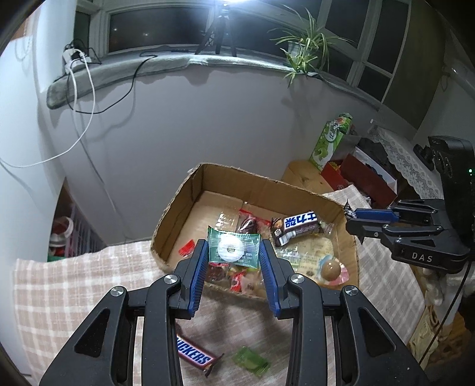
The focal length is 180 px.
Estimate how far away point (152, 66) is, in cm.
34.8
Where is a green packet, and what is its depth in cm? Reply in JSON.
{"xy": [228, 247], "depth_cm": 12.1}
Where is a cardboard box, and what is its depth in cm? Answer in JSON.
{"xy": [211, 194], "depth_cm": 31.4}
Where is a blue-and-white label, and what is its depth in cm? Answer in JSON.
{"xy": [307, 217], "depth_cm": 23.8}
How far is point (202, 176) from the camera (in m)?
0.297
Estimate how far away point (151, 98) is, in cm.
42.1
